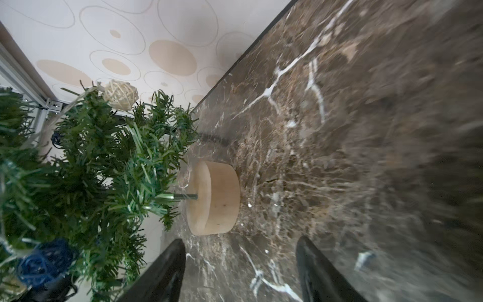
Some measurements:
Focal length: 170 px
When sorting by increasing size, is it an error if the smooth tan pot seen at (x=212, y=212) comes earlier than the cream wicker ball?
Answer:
yes
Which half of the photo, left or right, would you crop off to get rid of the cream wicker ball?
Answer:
left
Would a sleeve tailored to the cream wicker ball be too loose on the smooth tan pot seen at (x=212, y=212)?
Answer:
no
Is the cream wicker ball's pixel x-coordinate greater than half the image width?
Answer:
no
